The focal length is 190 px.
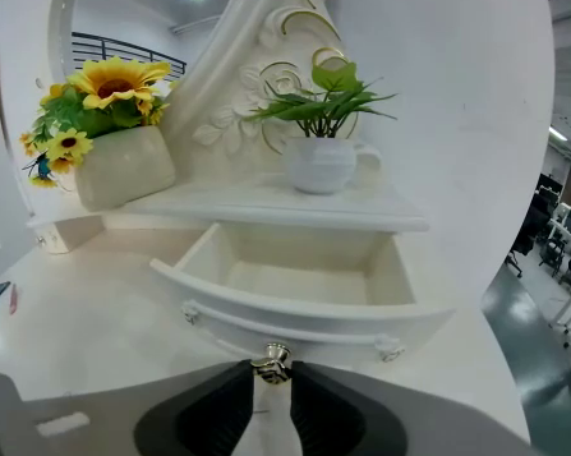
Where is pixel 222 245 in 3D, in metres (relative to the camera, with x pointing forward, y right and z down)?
(0.162, -0.054, 0.015)

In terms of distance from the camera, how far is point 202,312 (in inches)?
3.93

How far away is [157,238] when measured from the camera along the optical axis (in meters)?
0.29

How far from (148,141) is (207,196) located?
0.351ft

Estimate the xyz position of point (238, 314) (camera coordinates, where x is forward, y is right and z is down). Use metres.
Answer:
(0.095, -0.026, 0.047)

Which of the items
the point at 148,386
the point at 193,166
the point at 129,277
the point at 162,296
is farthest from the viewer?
the point at 193,166

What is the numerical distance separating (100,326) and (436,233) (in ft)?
1.50

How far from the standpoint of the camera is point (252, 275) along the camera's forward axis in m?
0.18

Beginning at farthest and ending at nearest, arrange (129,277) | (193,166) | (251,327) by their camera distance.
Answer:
(193,166)
(129,277)
(251,327)

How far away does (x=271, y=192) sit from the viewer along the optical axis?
0.567 ft

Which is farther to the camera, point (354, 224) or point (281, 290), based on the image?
point (281, 290)

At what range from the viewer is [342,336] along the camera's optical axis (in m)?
0.09

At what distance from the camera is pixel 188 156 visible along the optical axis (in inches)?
10.30

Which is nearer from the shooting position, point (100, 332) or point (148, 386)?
point (148, 386)

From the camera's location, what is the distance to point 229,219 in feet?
0.47

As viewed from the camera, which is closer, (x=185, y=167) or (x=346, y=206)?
(x=346, y=206)

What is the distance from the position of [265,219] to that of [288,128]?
5.52 inches

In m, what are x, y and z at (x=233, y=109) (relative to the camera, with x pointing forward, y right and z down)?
(0.227, -0.063, -0.152)

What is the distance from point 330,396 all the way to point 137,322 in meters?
0.19

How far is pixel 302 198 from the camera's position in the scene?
0.15 m

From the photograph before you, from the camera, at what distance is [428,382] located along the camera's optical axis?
3.95 inches

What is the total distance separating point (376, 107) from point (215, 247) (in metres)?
0.24

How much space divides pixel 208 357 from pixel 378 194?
200mm
